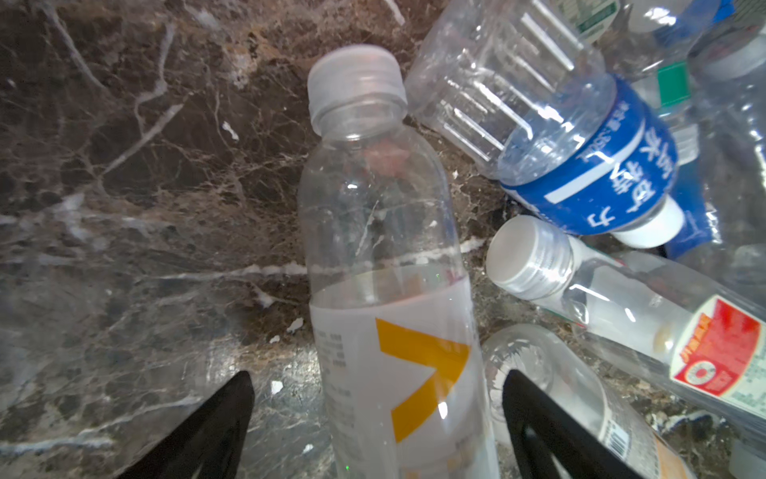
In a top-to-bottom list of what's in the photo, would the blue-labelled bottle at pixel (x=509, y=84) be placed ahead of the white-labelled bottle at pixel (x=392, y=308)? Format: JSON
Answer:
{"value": "yes"}
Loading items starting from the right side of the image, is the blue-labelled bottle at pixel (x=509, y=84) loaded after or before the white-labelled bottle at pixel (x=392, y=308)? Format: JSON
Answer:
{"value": "before"}
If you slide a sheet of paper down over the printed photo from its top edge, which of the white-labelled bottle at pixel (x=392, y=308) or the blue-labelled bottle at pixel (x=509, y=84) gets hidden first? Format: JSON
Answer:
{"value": "the blue-labelled bottle"}
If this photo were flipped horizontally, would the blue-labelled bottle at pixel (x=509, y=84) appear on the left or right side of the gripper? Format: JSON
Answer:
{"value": "left"}
